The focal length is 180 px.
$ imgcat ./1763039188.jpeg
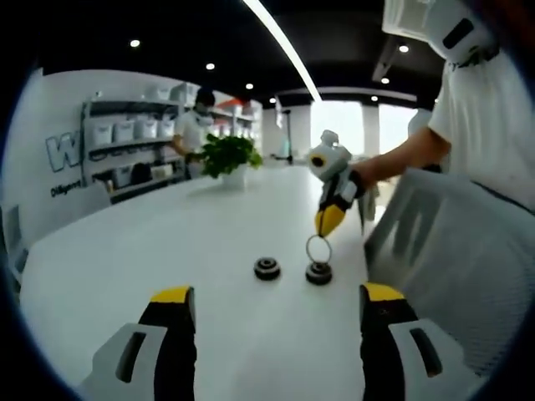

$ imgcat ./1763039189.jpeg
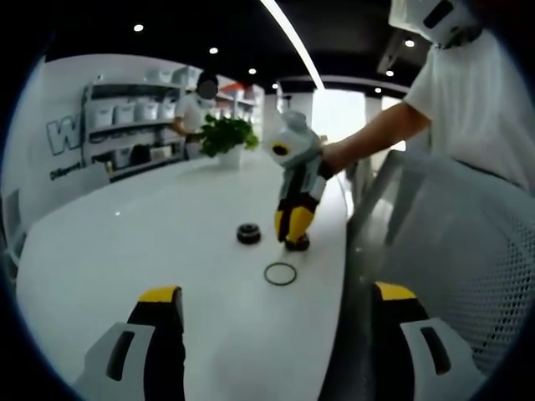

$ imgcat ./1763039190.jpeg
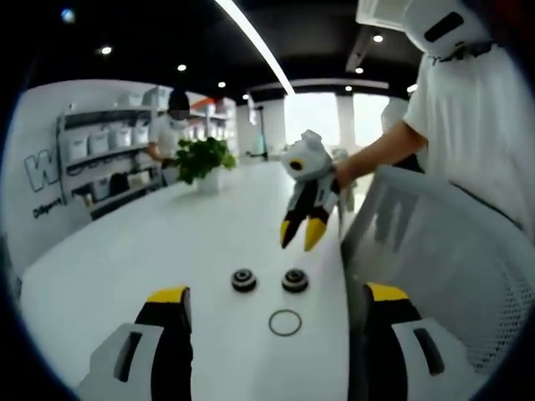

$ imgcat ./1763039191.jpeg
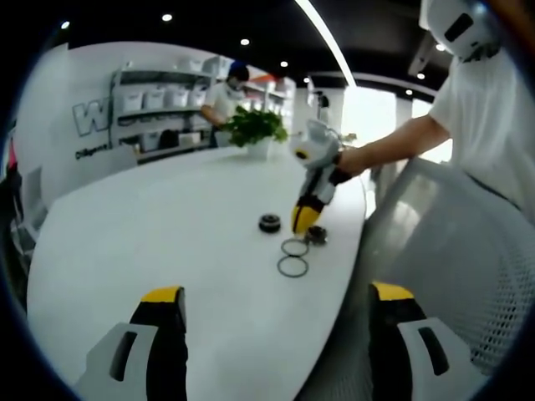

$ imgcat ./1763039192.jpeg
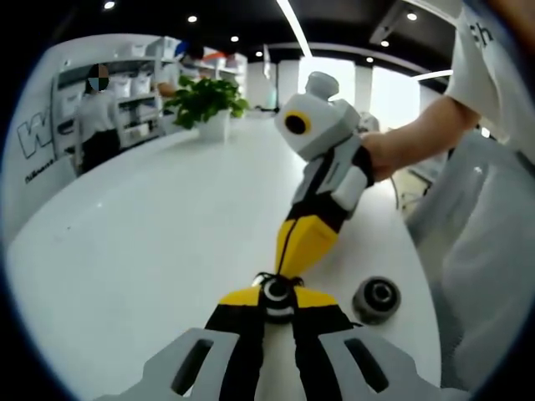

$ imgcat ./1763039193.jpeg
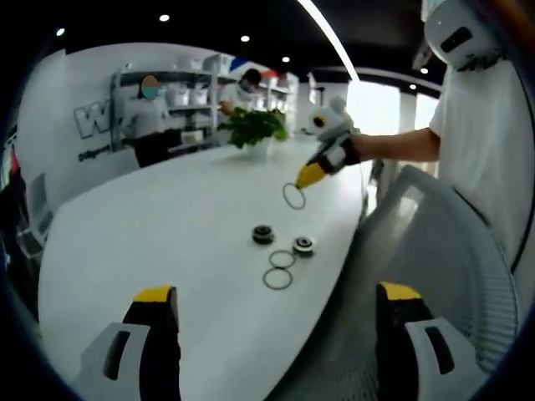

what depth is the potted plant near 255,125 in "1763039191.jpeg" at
0.86 m
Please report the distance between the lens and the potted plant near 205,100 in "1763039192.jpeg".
0.56 m
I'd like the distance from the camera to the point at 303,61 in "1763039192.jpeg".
3.78 m
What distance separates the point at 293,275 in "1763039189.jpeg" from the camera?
0.22 m
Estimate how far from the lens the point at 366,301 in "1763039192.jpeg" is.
0.11 m
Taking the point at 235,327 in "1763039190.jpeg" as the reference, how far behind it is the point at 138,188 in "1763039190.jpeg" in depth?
1.67 m
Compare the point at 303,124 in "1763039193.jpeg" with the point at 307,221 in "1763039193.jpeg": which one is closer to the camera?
the point at 307,221 in "1763039193.jpeg"
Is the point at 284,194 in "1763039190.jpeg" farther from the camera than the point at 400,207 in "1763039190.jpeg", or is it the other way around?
the point at 284,194 in "1763039190.jpeg"
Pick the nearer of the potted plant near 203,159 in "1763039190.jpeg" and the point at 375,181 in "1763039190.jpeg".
the point at 375,181 in "1763039190.jpeg"
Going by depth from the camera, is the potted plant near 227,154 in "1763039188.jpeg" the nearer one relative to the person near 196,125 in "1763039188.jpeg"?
yes
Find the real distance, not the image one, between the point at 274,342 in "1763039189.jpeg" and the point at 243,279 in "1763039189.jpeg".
0.10 m
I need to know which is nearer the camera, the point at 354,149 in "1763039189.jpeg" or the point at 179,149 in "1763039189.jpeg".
the point at 354,149 in "1763039189.jpeg"
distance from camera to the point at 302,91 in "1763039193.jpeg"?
4.56 m
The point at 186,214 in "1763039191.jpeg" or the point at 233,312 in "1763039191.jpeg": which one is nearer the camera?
the point at 233,312 in "1763039191.jpeg"
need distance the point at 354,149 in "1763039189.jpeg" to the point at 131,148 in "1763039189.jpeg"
2.51 m
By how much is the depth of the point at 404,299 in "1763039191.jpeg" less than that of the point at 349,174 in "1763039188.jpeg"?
0.20 m
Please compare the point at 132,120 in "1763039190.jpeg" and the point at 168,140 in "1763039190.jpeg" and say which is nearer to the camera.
the point at 168,140 in "1763039190.jpeg"
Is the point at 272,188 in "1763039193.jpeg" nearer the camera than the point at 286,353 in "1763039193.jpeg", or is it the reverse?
the point at 286,353 in "1763039193.jpeg"
